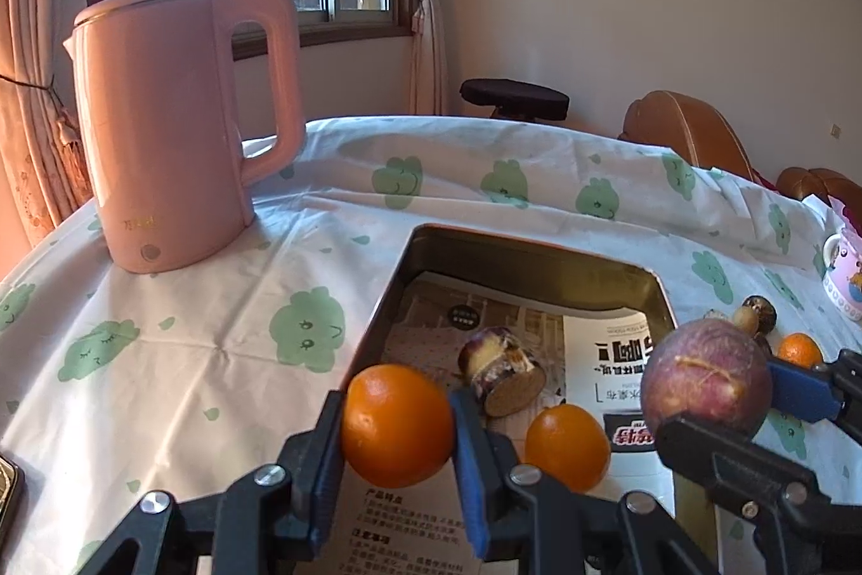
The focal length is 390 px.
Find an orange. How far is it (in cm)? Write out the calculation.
Location: (396, 418)
Opposite edges: (341, 426), (453, 426)
Apparent size = 453 - 341 = 112 px
Actual size ≈ 3.1 cm
Depth = focal length × actual size / apparent size = 390 × 3.1 / 112 = 10.8 cm
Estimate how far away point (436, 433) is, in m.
0.100
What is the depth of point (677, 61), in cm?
151.5
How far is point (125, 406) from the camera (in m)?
0.170
